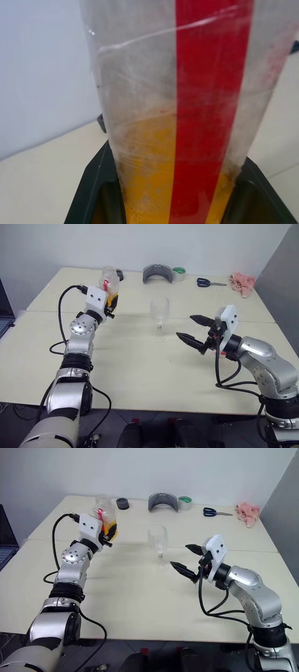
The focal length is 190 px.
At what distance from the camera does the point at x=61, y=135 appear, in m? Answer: Depth: 0.541 m.
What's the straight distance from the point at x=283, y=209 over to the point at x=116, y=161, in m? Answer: They're about 0.058 m apart.
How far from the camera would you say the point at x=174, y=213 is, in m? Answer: Roughly 0.063 m from the viewpoint.
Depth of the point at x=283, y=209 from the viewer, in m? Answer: Its depth is about 0.059 m.
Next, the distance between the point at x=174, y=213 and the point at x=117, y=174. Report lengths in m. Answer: It's about 0.024 m.
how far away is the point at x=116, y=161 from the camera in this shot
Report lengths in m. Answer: Its depth is about 0.067 m.
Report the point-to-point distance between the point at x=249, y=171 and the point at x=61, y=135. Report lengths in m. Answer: roughly 0.563 m
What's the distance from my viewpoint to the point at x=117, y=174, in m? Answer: It's roughly 0.062 m from the lens.
